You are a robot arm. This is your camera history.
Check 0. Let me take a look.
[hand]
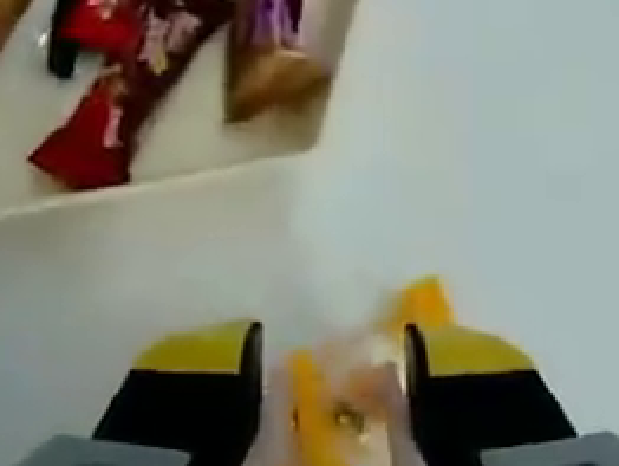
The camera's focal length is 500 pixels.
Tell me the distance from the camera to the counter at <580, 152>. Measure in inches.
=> 8.0
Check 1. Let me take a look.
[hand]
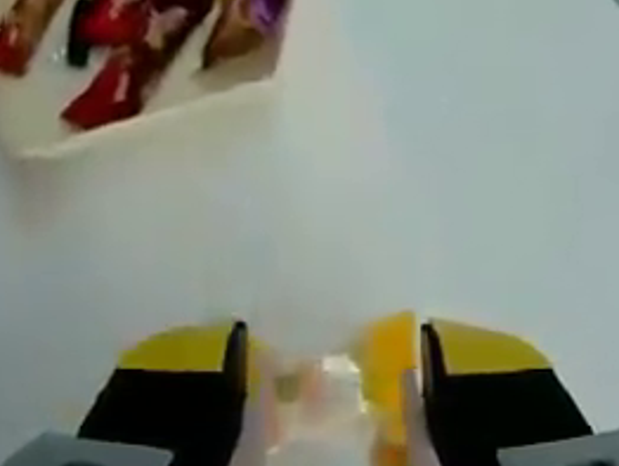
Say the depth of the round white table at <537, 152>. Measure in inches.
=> 9.0
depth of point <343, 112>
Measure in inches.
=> 9.2
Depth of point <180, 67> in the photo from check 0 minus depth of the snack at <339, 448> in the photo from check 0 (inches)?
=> 1.3
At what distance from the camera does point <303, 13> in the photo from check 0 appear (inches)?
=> 7.8
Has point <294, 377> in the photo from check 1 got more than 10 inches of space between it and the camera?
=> Nope.
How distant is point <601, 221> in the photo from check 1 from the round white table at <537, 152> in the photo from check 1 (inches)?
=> 1.9
